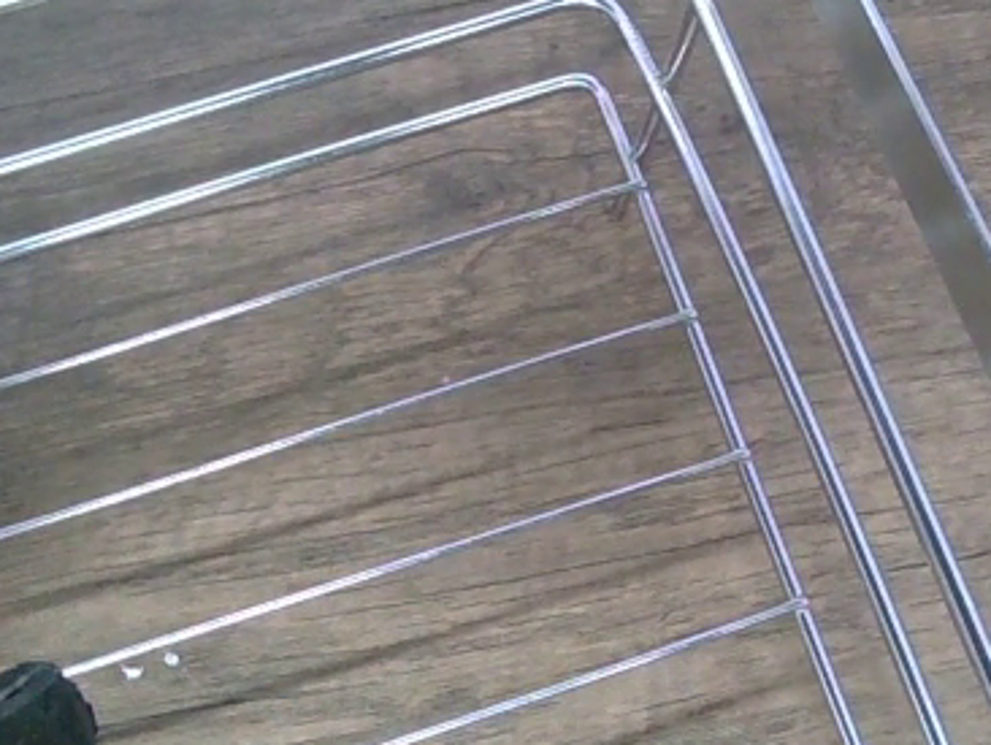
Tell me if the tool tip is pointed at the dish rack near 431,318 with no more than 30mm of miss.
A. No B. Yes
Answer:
A.
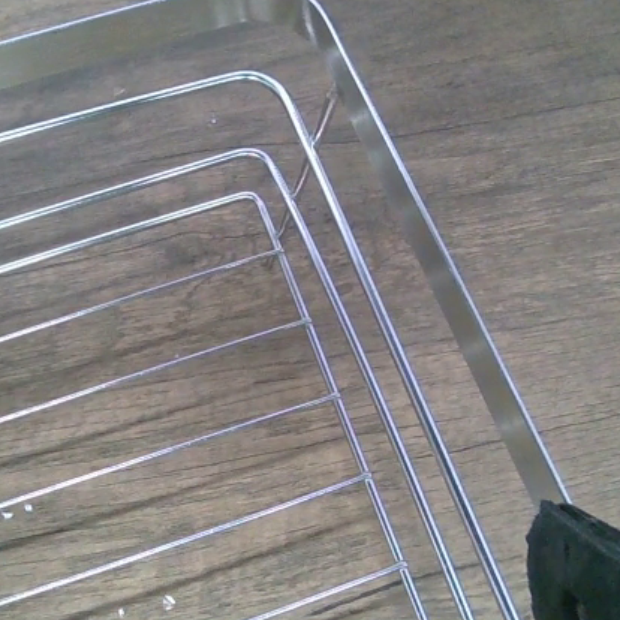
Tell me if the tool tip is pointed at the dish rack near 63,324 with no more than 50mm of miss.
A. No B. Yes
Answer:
A.
